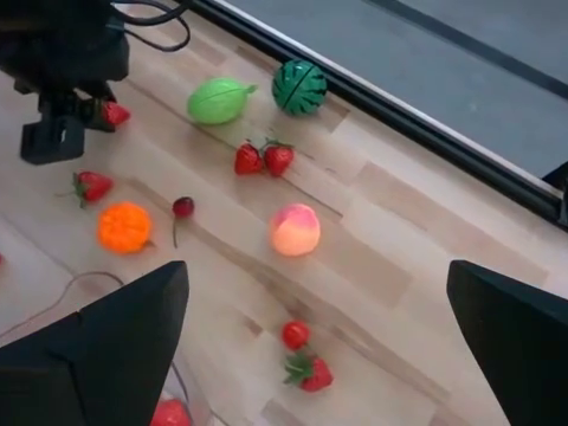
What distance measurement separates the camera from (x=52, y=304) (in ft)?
1.291

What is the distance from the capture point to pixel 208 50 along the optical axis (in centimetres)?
50.9

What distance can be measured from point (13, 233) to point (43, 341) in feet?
1.444

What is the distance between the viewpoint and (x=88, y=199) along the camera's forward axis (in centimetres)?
42.0

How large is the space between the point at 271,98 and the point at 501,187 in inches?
11.26

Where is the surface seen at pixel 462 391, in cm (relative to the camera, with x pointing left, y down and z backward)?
(-16.7, 16.6, -35.5)

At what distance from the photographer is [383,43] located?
167.4 cm

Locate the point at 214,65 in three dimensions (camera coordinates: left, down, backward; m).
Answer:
(0.089, -0.190, -0.499)

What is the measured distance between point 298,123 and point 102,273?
274mm

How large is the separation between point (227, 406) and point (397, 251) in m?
0.225

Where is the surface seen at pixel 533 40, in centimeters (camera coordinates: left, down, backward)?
(-110.4, -76.3, -166.6)

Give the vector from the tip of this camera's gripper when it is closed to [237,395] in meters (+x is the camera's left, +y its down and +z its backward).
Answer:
(0.056, 0.151, -0.250)

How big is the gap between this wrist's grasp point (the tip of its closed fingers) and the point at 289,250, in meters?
0.267

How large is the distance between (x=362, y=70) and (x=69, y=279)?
149.3 cm

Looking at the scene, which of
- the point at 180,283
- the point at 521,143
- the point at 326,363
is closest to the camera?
the point at 180,283

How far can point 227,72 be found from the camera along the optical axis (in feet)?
1.622

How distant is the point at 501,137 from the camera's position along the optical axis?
4.871ft

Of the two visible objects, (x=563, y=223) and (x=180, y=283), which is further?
(x=563, y=223)

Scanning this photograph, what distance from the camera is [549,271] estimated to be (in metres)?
0.394

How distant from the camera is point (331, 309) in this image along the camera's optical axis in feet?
1.262

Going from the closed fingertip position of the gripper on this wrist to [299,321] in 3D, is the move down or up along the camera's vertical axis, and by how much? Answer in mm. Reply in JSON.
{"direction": "down", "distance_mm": 88}

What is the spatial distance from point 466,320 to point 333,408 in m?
0.297

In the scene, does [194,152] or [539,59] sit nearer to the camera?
[194,152]

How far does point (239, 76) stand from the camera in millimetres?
492

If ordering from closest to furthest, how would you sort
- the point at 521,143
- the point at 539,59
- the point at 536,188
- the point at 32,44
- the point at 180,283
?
the point at 180,283, the point at 32,44, the point at 536,188, the point at 521,143, the point at 539,59

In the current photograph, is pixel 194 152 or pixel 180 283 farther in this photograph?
pixel 194 152

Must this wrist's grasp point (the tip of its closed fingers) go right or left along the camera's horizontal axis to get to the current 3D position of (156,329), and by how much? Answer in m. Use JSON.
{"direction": "left", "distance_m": 0.041}
